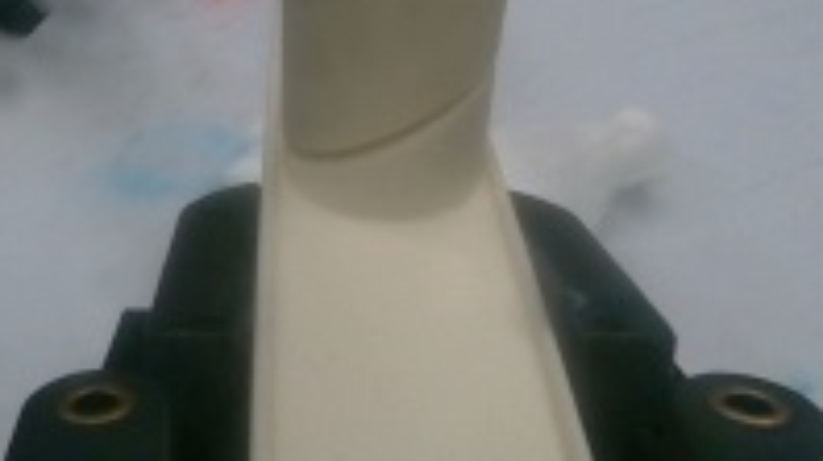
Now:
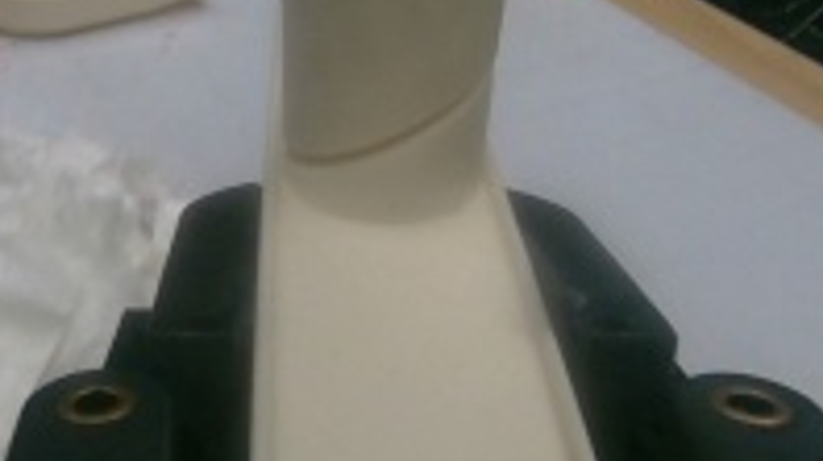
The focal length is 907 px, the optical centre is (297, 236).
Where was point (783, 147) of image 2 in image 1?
out of view
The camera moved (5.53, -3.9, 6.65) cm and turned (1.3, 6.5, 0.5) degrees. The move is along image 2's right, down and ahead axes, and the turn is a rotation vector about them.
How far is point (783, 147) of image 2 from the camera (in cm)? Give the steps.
In image 1: out of view, so can't triangulate
Depth by eye ≈ 37.6 cm
